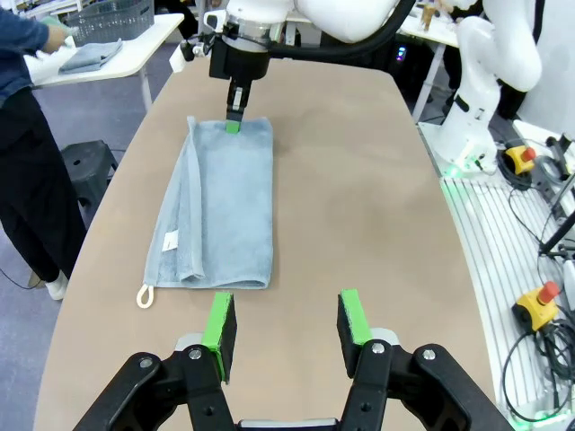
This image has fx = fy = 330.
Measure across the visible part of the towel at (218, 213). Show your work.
Actual span: about 17.3 cm
Edge pixels: (159, 212), (272, 215)
Span in the image = sqrt((272 - 159)^2 + (215 - 212)^2) = 113 px
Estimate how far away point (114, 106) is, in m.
2.200
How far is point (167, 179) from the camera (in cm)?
52.7
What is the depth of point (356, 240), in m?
0.477
